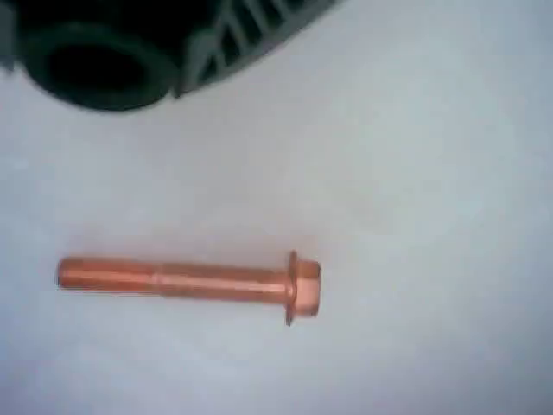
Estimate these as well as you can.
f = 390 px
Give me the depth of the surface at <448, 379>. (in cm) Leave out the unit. 20.2
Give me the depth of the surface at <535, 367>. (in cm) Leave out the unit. 20.6
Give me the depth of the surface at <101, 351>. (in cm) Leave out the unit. 20.4
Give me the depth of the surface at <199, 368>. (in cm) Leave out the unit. 20.1
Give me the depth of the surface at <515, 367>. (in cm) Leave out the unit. 20.6
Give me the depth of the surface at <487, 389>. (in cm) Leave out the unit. 20.0
